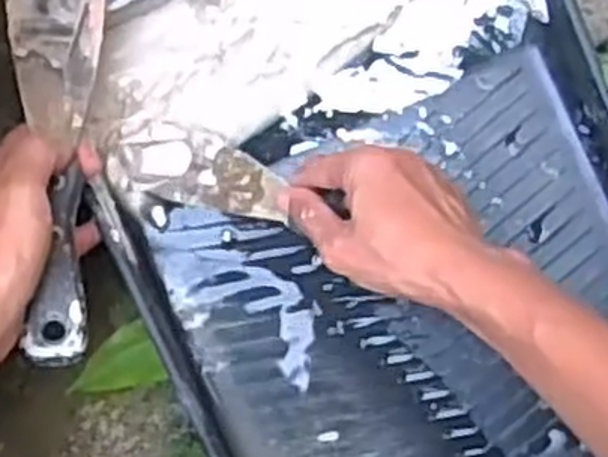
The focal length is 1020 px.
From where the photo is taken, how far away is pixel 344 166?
0.52 metres

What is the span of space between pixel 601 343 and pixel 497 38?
0.24 m

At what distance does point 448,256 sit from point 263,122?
0.17 metres

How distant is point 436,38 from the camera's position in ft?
1.96

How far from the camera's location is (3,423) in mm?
593

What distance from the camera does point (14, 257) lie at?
16.60 inches

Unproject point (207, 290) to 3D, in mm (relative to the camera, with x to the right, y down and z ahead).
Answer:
(-54, 36, 580)

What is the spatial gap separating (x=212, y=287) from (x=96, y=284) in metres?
0.07

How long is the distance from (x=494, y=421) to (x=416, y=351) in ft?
0.20

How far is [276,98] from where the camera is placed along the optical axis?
0.60 metres

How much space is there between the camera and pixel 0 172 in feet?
1.45

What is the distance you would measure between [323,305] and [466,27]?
18.2cm

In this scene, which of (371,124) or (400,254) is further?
(371,124)

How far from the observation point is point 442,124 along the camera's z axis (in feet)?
1.92

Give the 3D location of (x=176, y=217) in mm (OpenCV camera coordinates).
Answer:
(-72, -6, 579)

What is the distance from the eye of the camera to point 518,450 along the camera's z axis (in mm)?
579

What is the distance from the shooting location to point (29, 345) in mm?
467

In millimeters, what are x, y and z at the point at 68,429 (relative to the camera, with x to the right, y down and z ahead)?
(-137, 117, 593)

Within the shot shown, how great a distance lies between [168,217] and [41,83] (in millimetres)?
116
